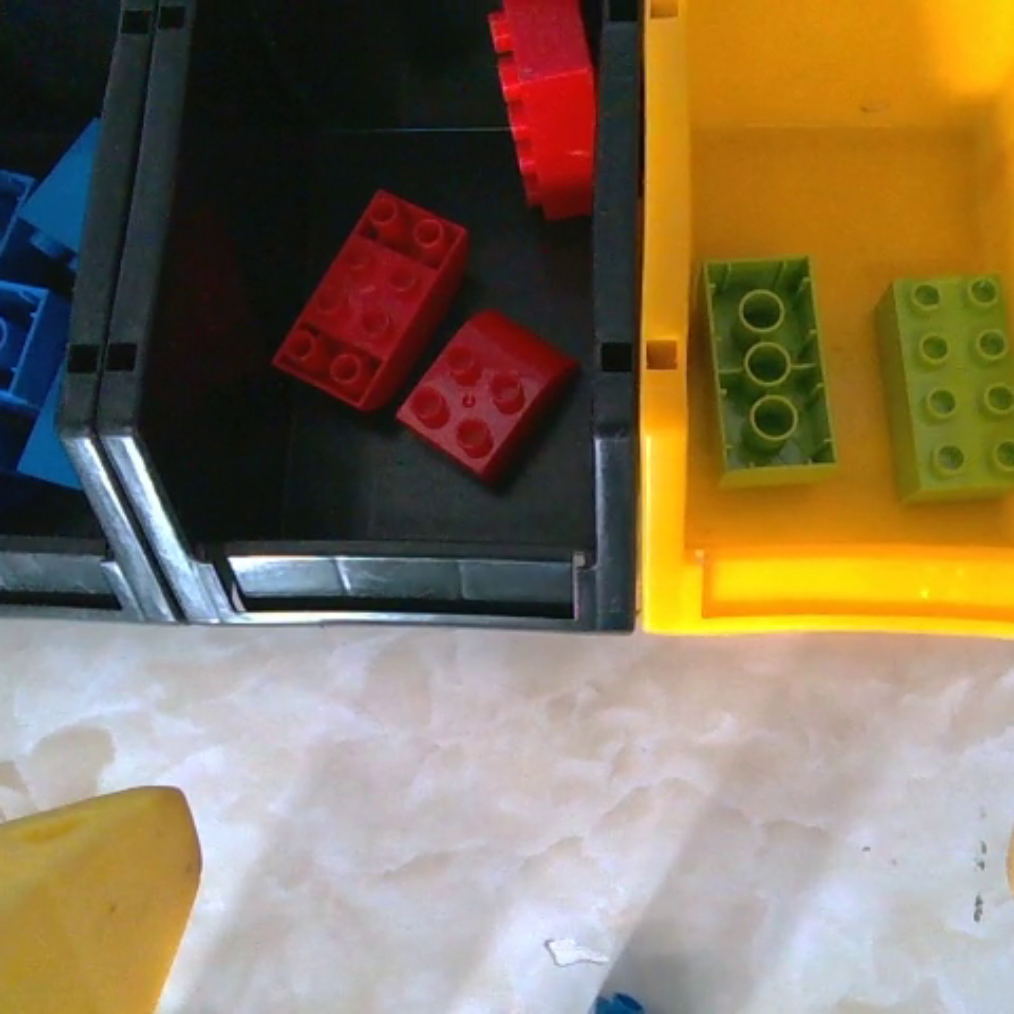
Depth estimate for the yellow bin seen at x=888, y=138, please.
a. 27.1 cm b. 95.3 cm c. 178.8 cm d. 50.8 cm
a
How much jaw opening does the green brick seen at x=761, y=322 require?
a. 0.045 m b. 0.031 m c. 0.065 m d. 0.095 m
b
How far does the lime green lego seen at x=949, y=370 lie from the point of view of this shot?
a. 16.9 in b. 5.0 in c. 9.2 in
c
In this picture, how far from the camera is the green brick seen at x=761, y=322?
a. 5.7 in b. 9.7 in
b
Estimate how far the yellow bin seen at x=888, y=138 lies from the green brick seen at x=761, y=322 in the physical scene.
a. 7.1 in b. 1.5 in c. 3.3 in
c
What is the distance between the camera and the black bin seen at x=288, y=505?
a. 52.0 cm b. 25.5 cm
b
